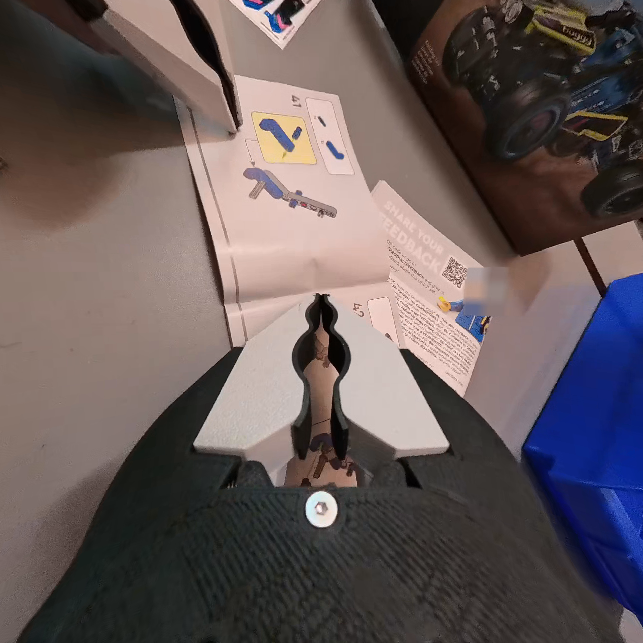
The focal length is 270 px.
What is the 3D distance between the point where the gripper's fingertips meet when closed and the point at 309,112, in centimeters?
12.0

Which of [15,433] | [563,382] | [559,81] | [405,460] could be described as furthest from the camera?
[563,382]

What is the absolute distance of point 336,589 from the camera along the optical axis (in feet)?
0.134

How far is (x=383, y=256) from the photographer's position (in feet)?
0.570

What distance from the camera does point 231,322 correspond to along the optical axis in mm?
133

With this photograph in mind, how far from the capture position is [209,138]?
0.143m

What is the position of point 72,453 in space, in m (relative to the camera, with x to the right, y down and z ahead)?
(-0.097, 0.051, 0.105)

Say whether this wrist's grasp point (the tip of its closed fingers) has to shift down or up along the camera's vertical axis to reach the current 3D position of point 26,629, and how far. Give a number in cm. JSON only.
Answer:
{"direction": "down", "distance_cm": 6.0}

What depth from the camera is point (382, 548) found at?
1.77 inches

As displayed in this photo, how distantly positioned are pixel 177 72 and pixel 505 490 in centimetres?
17.7

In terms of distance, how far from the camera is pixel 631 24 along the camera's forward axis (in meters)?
0.136

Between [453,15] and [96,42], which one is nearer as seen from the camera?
[96,42]

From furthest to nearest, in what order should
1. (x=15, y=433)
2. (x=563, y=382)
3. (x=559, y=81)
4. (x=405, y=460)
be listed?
1. (x=563, y=382)
2. (x=559, y=81)
3. (x=15, y=433)
4. (x=405, y=460)

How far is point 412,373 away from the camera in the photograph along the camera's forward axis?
84 millimetres

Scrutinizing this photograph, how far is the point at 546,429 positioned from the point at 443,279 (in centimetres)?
15.0

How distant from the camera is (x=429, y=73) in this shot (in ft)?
0.670

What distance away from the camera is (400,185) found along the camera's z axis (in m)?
0.198

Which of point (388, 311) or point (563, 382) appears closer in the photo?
point (388, 311)

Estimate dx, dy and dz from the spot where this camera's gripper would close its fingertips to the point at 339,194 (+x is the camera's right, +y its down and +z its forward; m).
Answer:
(0.011, -0.066, 0.017)

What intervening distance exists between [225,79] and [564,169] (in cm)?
22.2

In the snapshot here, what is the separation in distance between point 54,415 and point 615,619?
0.448 m

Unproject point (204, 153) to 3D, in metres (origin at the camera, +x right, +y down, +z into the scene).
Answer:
(-0.061, -0.088, 0.141)

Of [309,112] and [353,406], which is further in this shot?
[309,112]

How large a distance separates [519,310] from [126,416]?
291 mm

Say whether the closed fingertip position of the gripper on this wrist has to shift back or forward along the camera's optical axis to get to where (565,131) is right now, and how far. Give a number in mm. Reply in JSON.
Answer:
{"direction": "forward", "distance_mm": 22}

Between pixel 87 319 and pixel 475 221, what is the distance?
27.0 centimetres

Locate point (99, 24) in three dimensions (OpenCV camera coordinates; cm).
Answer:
(-7.5, -10.0, 9.1)
